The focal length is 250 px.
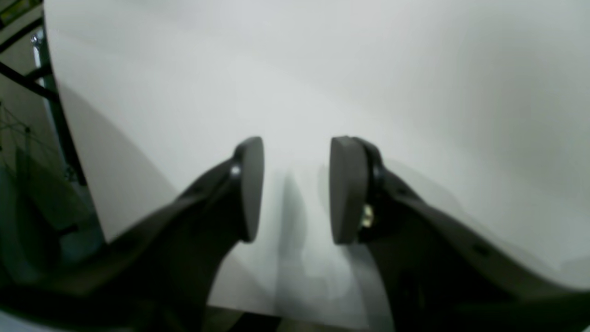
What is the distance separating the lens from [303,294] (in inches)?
6.60

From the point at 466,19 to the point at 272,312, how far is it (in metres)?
0.205

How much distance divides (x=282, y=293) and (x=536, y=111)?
17.1cm

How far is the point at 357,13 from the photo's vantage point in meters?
0.113

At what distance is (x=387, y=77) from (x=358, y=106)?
18mm

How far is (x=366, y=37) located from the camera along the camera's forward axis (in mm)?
114

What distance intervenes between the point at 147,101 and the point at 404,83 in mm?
169

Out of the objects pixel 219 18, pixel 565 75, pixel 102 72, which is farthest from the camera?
pixel 102 72

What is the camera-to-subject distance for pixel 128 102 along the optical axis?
18.5 cm

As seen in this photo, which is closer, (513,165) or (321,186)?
(513,165)

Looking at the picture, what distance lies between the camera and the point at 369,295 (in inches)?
5.83

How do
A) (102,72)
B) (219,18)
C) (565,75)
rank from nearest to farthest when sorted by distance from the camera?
1. (565,75)
2. (219,18)
3. (102,72)

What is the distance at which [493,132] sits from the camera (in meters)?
0.106

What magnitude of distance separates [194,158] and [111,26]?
0.355ft

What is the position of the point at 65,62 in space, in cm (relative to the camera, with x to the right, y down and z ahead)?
(-19.2, -8.7, 20.2)

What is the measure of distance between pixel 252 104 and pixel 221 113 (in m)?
0.024

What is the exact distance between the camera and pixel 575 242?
0.104 m

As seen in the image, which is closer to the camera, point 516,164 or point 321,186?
point 516,164

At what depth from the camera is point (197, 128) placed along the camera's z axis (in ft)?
0.543

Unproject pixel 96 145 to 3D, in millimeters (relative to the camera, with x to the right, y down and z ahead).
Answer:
(-175, -20, 214)

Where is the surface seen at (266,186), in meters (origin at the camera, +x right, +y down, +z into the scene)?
(-0.021, 0.011, 0.156)

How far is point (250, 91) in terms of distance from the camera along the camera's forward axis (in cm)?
14.3

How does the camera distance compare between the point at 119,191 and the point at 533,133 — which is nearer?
the point at 533,133
